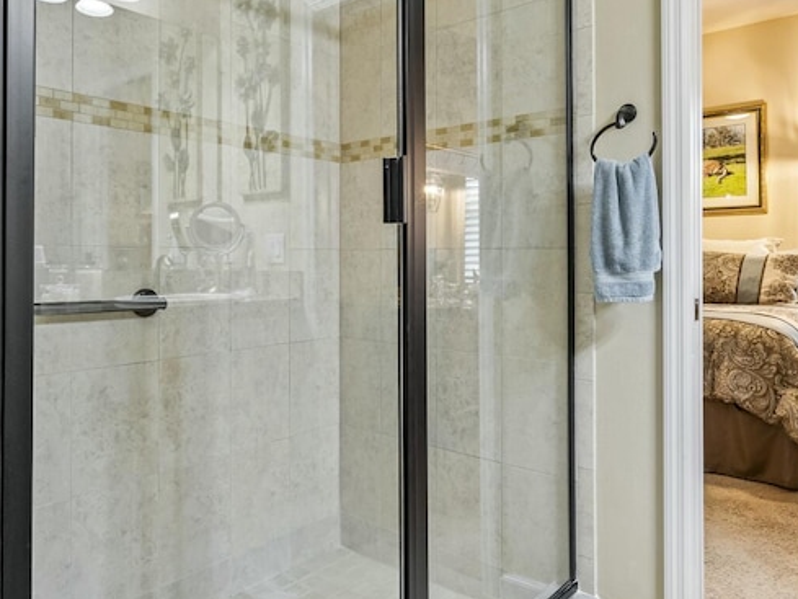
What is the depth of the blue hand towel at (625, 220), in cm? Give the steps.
Edges: (622, 161), (627, 303)
Real span ≈ 35.8 cm
Span in pixels = √((627 - 622)² + (303 - 161)²) = 142 px
Focal length ≈ 730 px
Distance from the camera = focal length × real span / span in pixels = 730 × 35.8 / 142 = 184.0 cm
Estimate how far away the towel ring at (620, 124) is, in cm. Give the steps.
Edges: (591, 138), (658, 138)
Real span ≈ 17.9 cm
Span in pixels = 658 - 591 = 67 px
Distance from the camera = focal length × real span / span in pixels = 730 × 17.9 / 67 = 195.0 cm
